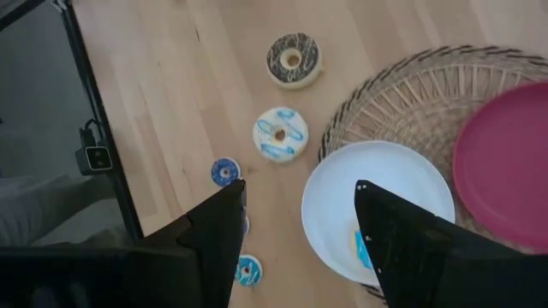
In the frame, the donut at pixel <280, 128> relative to the red plate at pixel <501, 148> is on the left.
Horizontal move in the image needed to bring the donut to the white plate at pixel <381, 162>: right.
